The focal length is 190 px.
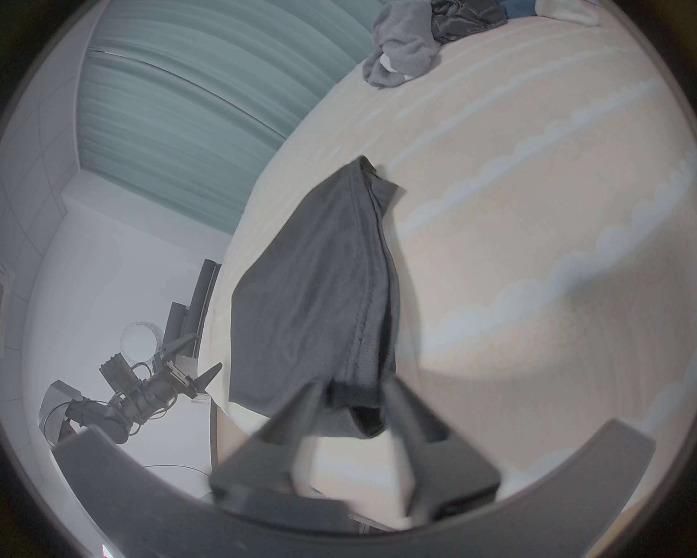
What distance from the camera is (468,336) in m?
0.08

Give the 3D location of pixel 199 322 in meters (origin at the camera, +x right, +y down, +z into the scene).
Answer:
(-1.735, 0.496, 1.821)

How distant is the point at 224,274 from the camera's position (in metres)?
0.74

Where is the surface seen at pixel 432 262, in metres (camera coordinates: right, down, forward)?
(0.049, -0.010, 0.104)

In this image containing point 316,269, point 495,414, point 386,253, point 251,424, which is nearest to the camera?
point 495,414

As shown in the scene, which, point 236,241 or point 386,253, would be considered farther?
point 236,241

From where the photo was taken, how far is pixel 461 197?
101 mm

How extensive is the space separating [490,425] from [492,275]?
0.07 meters

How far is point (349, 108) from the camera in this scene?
0.33m

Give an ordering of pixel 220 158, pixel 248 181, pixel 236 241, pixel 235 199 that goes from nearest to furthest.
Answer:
pixel 236 241, pixel 220 158, pixel 248 181, pixel 235 199

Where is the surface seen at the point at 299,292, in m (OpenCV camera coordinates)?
(-0.048, 0.013, 0.182)

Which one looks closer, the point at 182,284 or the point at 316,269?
the point at 316,269

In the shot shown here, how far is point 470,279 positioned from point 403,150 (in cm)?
14.0

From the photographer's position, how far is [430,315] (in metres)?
0.10

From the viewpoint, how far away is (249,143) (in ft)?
4.18

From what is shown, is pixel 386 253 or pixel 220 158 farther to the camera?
pixel 220 158

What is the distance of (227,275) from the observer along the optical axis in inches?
25.60

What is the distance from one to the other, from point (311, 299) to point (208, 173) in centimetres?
218.4

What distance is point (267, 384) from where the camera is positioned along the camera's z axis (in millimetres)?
191

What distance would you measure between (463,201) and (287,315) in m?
0.18

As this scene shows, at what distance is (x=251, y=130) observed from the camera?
1173mm

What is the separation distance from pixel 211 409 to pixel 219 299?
219.7 centimetres

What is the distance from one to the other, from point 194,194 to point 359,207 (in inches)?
97.93
